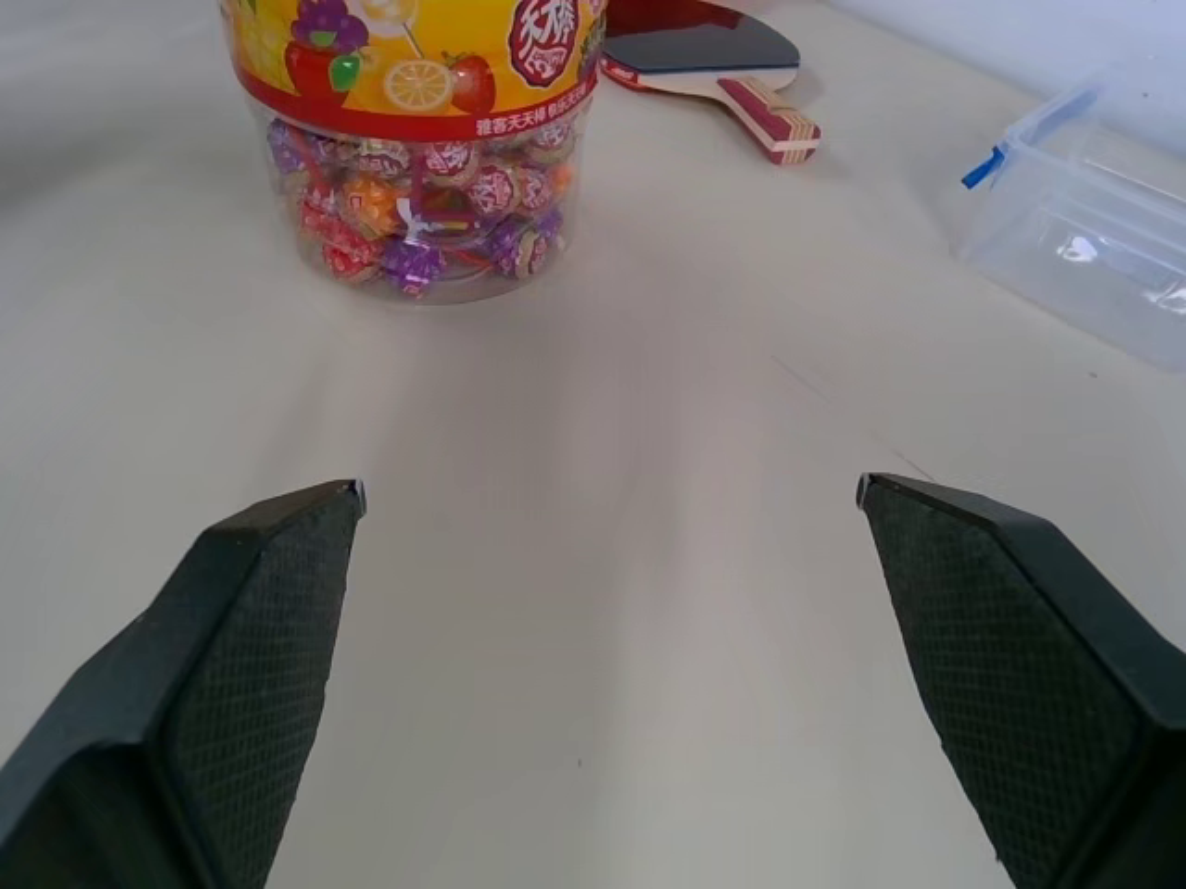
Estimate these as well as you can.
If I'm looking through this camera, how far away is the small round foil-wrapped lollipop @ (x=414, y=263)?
approx. 299 mm

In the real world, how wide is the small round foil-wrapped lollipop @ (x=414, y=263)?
approx. 23 mm

